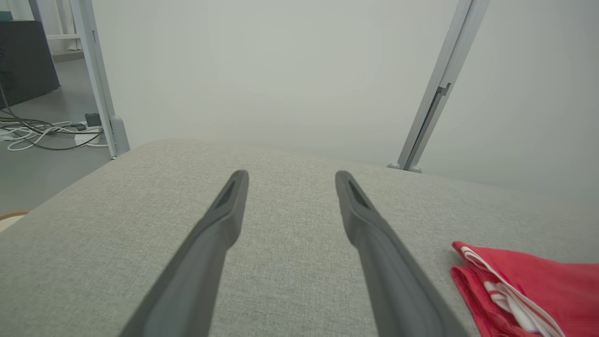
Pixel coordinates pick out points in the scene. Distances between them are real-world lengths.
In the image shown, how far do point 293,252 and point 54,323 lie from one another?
0.655ft

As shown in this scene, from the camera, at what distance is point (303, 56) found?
63.6 centimetres

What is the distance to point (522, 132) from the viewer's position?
2.125 ft

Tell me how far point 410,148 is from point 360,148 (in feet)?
0.52

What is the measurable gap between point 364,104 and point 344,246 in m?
0.52

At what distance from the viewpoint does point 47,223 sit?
0.24m

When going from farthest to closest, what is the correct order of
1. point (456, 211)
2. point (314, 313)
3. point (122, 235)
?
point (456, 211) > point (122, 235) > point (314, 313)

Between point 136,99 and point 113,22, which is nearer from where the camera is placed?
point 113,22

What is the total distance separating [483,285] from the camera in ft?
0.69

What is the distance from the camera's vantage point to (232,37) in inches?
25.05

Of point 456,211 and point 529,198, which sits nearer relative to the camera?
point 456,211

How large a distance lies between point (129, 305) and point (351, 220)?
0.680 feet

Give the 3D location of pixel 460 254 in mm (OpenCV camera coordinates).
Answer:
(173, 101, 239)

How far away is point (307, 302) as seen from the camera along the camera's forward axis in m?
0.20

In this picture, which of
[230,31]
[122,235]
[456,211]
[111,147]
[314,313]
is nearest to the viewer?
[314,313]

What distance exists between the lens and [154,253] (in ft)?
0.72

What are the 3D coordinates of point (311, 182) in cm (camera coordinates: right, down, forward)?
(2.1, 3.4, 36.2)

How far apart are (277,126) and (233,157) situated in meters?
0.35

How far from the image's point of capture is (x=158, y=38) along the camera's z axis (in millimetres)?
665

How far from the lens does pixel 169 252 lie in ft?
0.73

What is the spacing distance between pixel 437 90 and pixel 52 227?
0.82 meters

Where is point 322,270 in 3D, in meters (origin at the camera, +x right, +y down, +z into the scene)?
(0.024, 0.108, 0.224)

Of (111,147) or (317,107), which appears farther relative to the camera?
(111,147)
